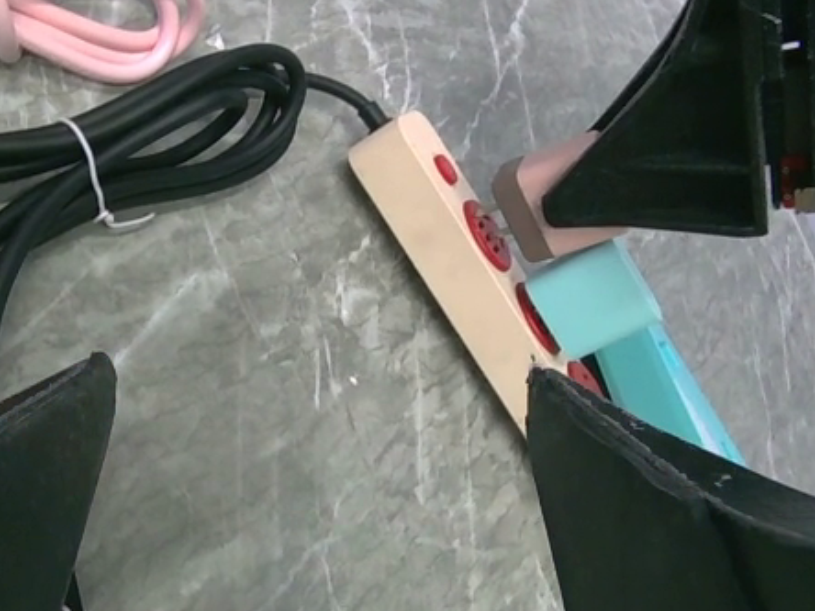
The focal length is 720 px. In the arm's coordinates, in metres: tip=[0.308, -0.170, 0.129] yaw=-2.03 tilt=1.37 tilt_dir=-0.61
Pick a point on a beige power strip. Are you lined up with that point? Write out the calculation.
Beige power strip: pixel (404, 166)
Going straight down, the gripper lands at: (125, 468)
Gap right in the image ≈ 0.087 m
Gap up in the image ≈ 0.131 m
Image right, in the arm's axes = (cos(yaw), sin(yaw)) = (cos(-2.03), sin(-2.03)) = (-0.443, -0.896)
Image up, in the arm's axes = (-sin(yaw), cos(yaw)) = (0.896, -0.443)
Move = gap right × image right + gap up × image up = 0.087 × (-0.443, -0.896) + 0.131 × (0.896, -0.443) = (0.079, -0.136) m
New position = tip + move = (0.308, -0.170) + (0.079, -0.136) = (0.387, -0.306) m
Length of the move = √(0.079² + (-0.136)²) = 0.157 m
Lined up (within 0.02 m)? 0.157 ≥ 0.02, so no
